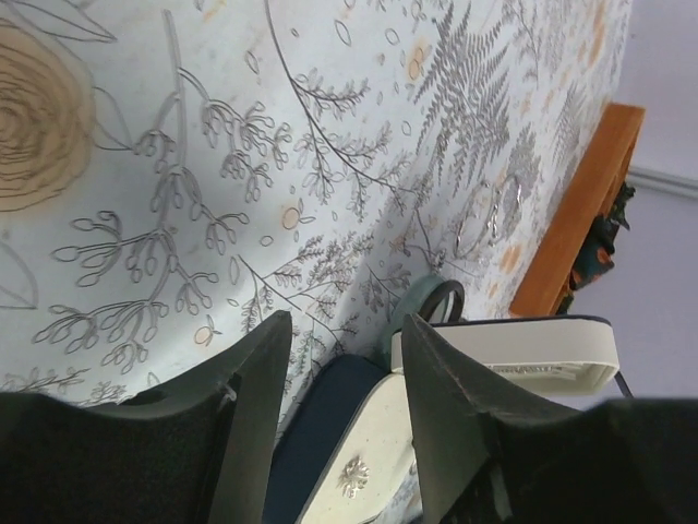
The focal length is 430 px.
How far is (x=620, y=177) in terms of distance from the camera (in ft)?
2.285

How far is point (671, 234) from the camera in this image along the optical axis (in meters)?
0.819

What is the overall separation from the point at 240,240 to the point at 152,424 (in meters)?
0.106

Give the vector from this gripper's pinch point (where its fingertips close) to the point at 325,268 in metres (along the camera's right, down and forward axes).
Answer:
(-0.008, -0.019, 0.049)

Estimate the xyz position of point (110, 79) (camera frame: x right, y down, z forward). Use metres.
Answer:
(-0.057, -0.044, 0.098)

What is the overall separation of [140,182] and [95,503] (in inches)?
3.52

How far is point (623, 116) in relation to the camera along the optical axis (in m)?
0.606

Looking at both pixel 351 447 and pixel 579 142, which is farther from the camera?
pixel 579 142

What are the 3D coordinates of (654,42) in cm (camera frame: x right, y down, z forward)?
(41.2, -30.7, 57.0)

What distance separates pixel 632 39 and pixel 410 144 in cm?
57.0

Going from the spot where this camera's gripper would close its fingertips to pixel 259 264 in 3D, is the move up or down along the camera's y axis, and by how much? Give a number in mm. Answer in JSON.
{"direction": "up", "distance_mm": 20}

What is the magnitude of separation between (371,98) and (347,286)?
92mm

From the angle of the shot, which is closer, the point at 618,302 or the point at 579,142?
the point at 579,142

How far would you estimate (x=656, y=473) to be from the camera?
32 millimetres

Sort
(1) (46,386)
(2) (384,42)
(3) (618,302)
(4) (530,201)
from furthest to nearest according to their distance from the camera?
(3) (618,302) > (4) (530,201) > (2) (384,42) > (1) (46,386)

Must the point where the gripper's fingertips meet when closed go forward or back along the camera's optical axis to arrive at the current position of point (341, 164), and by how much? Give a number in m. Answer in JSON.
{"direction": "forward", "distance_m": 0.029}

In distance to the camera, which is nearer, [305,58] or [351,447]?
[305,58]

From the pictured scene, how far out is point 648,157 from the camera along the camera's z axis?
0.811 m

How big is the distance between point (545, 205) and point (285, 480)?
0.462 m

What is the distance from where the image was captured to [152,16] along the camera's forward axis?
0.329 ft

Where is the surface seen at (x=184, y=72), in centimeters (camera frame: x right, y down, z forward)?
(-4.4, -5.2, 11.2)

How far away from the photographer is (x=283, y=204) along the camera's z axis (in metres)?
0.160

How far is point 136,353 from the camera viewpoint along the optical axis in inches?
5.23

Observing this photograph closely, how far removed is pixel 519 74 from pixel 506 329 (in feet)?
0.653

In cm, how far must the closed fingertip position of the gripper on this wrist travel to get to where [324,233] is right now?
5.1

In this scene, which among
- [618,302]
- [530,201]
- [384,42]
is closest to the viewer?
[384,42]

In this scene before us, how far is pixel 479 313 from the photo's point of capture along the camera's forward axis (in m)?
0.468
